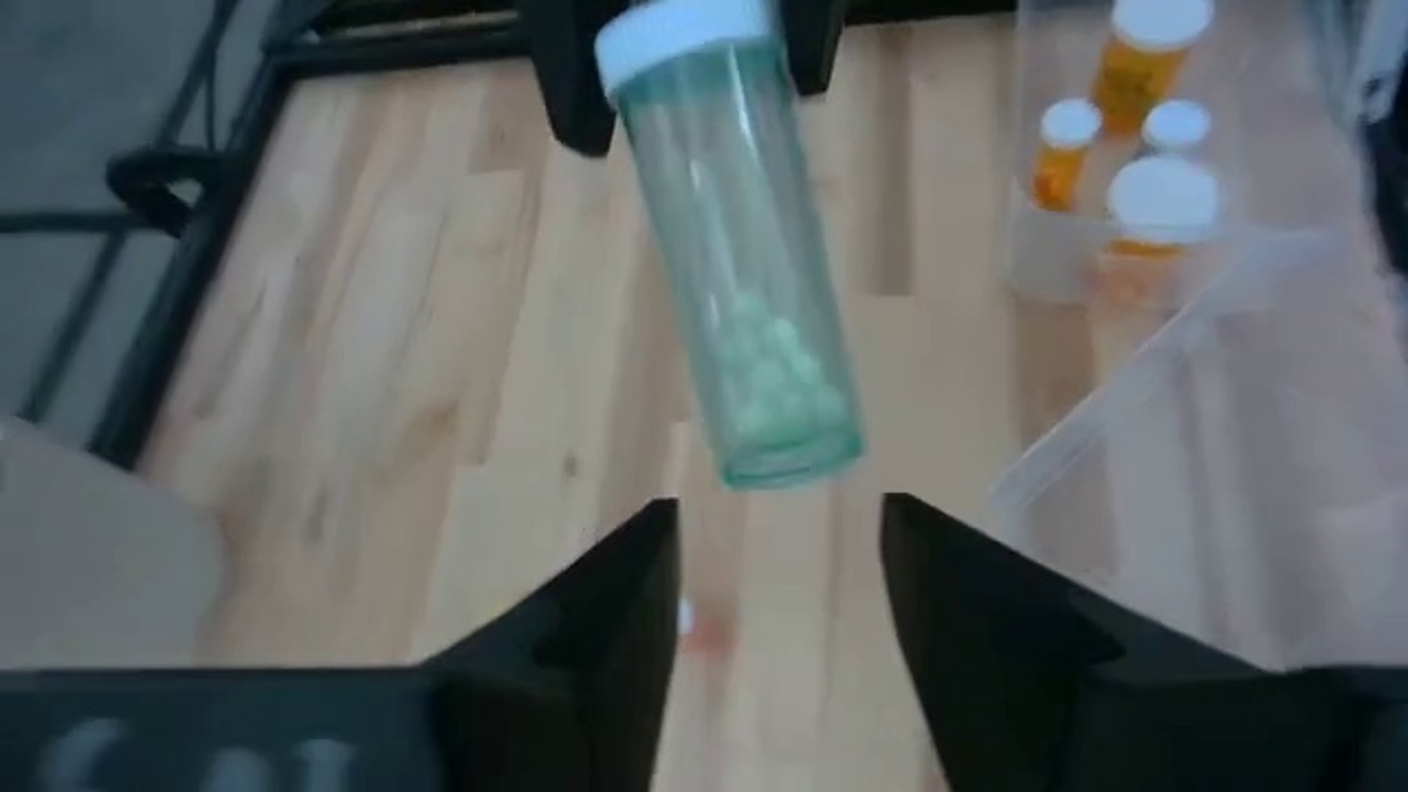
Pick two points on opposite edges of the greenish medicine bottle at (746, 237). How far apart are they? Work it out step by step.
True size ≈ 2.3 cm
Edges: (662, 256), (819, 222)
Size in pixels = √((819 − 662)² + (256 − 222)²) = 161 px
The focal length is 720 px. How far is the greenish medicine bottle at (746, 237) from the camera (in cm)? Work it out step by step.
Distance from the camera = focal length × true size / size in pixels = 720 × 2.3 / 161 = 10.3 cm
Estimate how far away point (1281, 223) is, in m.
0.380
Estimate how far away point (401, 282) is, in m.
0.482
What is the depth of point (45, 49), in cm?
229.4
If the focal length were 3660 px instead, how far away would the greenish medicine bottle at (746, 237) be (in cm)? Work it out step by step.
Distance from the camera = focal length × true size / size in pixels = 3660 × 2.3 / 161 = 52.3 cm
